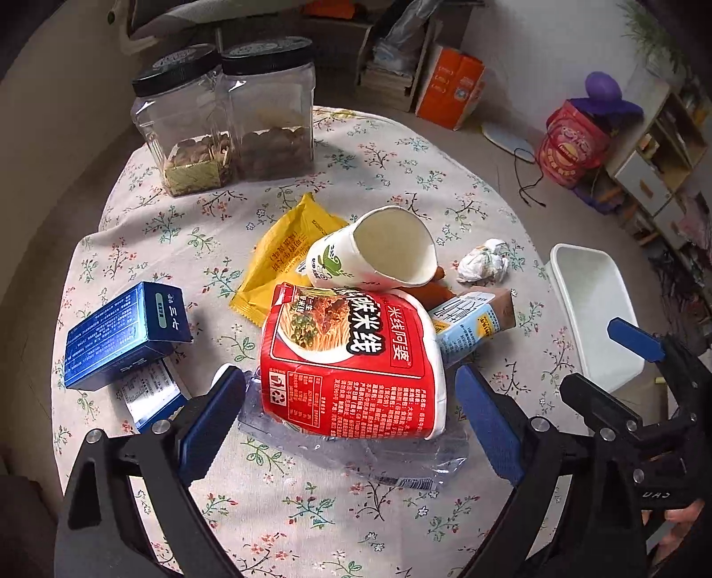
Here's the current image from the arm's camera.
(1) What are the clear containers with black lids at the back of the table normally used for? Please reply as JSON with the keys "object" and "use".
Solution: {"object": "clear jars with black lids", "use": "storing food or other small items"}
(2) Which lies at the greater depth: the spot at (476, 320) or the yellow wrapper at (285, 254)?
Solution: Of the spot at (476, 320) and the yellow wrapper at (285, 254), the one farther from the camera is the yellow wrapper.
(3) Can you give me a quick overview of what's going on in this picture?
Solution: A round table with a floral cloth has a pile of packaging in the middle, with blue boxes to the left and two clear jars at the back. Dark gripper arms with blue pads reach in from the bottom, and another gripper is visible on the right. Behind the table are a white bin, an orange box and some shelves in a cluttered room.
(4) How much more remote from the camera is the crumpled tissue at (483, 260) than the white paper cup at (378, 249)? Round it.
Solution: Depth-wise, the crumpled tissue at (483, 260) exceeds the white paper cup at (378, 249) by 3 in.
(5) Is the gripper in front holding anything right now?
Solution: No, its jaws are open on either side of the red tub and don't appear to be gripping it.
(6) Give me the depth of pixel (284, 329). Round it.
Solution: Along the camera's viewing axis, pixel (284, 329) is 5 in out.
